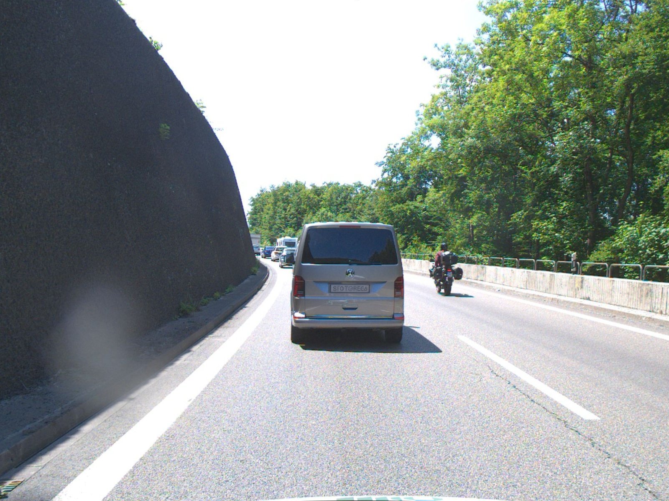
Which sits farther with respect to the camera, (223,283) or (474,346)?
(223,283)

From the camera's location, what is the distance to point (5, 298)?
6599 mm

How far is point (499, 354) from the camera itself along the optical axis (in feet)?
33.8

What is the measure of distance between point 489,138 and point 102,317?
3547 cm

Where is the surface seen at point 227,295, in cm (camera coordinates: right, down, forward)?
(-316, 127, 2003)

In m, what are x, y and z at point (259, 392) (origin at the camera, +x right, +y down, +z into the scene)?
(-0.80, 1.46, 7.29)

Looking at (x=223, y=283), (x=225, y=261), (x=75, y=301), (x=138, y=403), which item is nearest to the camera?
(x=138, y=403)

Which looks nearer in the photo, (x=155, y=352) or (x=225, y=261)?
(x=155, y=352)

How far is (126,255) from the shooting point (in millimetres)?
10853

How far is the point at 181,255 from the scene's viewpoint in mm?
15153

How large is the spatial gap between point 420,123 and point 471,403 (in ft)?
162

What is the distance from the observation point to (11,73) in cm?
819

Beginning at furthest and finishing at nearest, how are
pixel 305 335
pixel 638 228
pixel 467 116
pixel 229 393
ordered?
pixel 467 116, pixel 638 228, pixel 305 335, pixel 229 393

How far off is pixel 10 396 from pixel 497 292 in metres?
20.8

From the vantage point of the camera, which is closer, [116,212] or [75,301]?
[75,301]

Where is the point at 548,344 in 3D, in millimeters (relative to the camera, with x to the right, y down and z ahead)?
(3664, 1536, 11439)

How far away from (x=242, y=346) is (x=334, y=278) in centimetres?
187

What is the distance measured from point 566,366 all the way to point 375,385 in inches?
123

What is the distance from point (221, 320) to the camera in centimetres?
1429

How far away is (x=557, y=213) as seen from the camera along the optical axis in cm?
3289

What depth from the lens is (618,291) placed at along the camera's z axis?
18.5m

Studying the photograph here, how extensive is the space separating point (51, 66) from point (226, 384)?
17.1ft

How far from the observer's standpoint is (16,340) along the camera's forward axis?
6.63 meters
